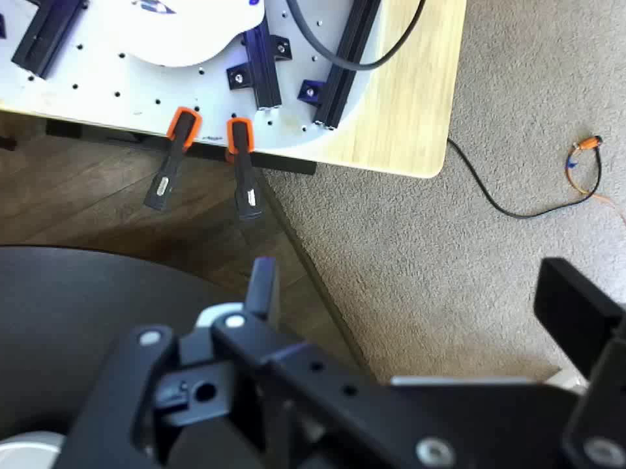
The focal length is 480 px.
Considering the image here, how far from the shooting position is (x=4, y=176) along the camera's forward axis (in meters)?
1.18

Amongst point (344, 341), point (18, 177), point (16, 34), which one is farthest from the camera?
point (344, 341)

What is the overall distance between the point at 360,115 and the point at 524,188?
1.05 metres

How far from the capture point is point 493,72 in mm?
1369

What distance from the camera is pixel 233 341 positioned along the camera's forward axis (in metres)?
0.11

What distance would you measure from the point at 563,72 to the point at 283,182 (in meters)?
0.90

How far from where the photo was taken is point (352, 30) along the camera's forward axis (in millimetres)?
464

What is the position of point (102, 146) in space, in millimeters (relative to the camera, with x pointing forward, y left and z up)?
(1182, 515, 215)

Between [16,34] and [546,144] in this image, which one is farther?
[546,144]

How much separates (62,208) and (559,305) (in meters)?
1.28

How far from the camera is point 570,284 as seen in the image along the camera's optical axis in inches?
5.41

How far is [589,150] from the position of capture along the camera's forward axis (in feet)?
4.79

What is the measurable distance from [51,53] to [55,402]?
388 millimetres

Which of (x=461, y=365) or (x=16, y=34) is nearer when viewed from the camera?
(x=16, y=34)

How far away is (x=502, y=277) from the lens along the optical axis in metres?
1.44

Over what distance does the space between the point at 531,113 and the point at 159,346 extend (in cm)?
151.6

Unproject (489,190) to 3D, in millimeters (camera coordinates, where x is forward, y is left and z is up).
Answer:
(1397, -518, 129)

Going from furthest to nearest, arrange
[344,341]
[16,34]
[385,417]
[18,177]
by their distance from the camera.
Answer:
[344,341], [18,177], [16,34], [385,417]

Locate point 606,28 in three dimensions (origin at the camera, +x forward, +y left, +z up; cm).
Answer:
(143.4, -88.5, 62.4)

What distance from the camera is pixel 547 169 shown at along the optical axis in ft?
4.70

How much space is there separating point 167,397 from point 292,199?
1.19 meters

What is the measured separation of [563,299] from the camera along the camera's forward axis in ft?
0.47
